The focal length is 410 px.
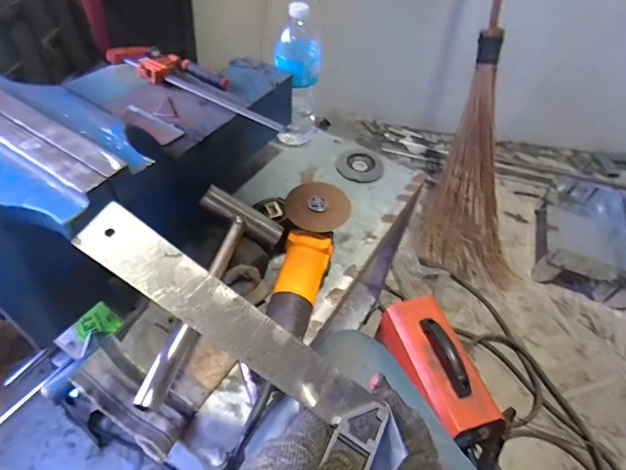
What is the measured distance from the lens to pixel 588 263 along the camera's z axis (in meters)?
1.273

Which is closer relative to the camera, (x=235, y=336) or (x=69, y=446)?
(x=235, y=336)

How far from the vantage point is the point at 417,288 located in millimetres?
1280

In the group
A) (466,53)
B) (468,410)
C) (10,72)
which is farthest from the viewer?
(466,53)

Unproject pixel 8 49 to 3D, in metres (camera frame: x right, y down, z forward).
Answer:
(-0.889, -0.541, 1.187)

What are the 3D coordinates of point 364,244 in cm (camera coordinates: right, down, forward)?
(8.5, 1.6, 68.0)

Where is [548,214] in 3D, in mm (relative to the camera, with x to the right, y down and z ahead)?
(828, -72, 1458)

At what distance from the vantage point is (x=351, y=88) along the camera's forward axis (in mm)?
2003

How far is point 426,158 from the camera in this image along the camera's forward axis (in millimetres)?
1709

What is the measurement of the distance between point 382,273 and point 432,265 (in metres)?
0.343

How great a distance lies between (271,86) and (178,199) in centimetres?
25.0

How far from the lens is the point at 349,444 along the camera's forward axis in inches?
13.93

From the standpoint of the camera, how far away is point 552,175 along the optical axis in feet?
5.597

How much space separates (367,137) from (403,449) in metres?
1.555

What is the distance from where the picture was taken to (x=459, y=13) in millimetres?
1457

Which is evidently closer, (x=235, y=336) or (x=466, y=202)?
(x=235, y=336)

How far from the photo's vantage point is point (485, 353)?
3.807 ft

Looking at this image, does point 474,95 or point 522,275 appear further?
point 522,275

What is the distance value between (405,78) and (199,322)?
1.730m

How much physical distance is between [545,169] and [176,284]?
1.829m

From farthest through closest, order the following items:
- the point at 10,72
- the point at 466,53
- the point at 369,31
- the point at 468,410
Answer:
the point at 369,31, the point at 466,53, the point at 10,72, the point at 468,410

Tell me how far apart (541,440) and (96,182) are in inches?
45.13

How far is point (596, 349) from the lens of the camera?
121.4cm
